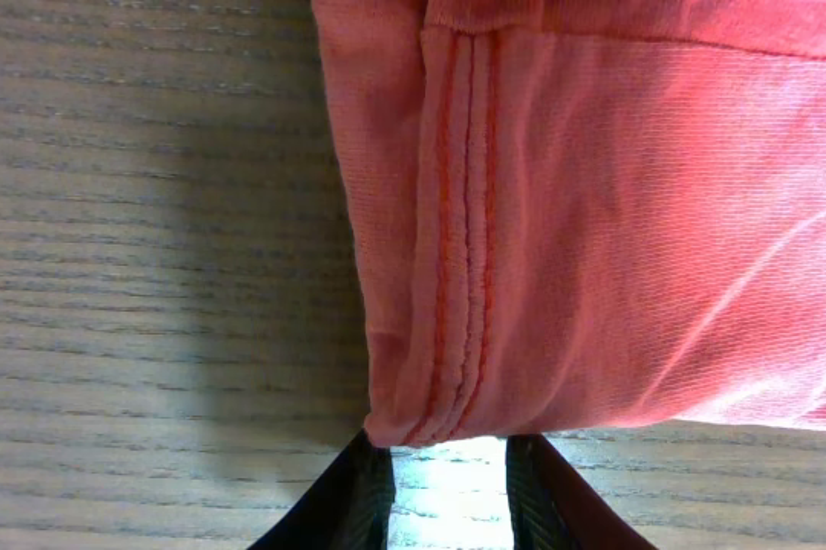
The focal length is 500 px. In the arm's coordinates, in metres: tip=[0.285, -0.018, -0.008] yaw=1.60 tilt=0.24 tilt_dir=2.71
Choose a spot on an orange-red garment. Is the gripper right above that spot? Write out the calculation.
Orange-red garment: at (638, 167)
Going straight down, the gripper lands at: (441, 435)
Gap right in the image ≈ 0.031 m
Gap up in the image ≈ 0.053 m
Image right, in the arm's axes = (cos(yaw), sin(yaw)) = (cos(1.60), sin(1.60)) = (-0.029, 1.000)
Image up, in the arm's axes = (-sin(yaw), cos(yaw)) = (-1.000, -0.029)
Move = gap right * image right + gap up * image up = 0.031 * (-0.029, 1.000) + 0.053 * (-1.000, -0.029) = (-0.054, 0.029) m
New position = tip + move = (0.285, -0.018) + (-0.054, 0.029) = (0.231, 0.011) m
Distance to move = sqrt((-0.054)^2 + 0.029^2) = 0.061 m
Lined up (within 0.02 m)? 0.061 >= 0.02, so no
